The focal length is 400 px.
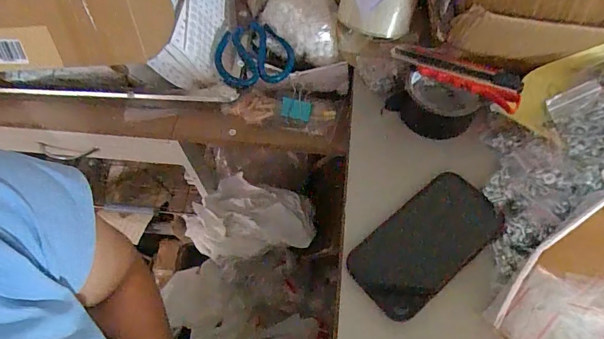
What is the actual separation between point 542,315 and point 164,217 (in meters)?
0.89

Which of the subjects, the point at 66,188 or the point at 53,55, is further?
the point at 53,55

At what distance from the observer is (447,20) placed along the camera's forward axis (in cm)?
44.7

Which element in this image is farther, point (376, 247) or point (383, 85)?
point (383, 85)

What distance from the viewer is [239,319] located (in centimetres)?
72.8

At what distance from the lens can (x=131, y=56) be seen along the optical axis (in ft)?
1.61

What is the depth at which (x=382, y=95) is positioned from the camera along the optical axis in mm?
515

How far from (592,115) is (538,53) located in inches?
3.58

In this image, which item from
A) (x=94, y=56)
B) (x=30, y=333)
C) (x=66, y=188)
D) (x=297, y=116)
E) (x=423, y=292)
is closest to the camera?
(x=30, y=333)

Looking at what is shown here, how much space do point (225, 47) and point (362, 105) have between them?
0.679 feet

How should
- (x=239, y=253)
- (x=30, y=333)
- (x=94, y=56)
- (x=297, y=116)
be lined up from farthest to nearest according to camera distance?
(x=239, y=253)
(x=297, y=116)
(x=94, y=56)
(x=30, y=333)

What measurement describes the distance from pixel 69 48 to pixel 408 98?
415 mm

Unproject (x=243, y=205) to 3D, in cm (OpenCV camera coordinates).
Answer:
(-11.5, 7.0, 78.3)

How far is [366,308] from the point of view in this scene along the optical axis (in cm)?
38.0

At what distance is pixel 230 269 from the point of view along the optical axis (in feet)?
2.55

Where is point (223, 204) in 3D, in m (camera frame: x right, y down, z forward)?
(-0.154, 0.069, 0.783)

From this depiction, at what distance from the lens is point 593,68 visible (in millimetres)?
448

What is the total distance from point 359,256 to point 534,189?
190mm

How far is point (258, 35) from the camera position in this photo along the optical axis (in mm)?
581

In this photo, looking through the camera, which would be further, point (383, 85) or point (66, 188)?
point (383, 85)

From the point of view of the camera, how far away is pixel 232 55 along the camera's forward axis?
0.56 m

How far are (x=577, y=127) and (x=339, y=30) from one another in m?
0.29

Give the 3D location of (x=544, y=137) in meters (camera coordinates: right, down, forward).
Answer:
(0.262, -0.034, 0.433)
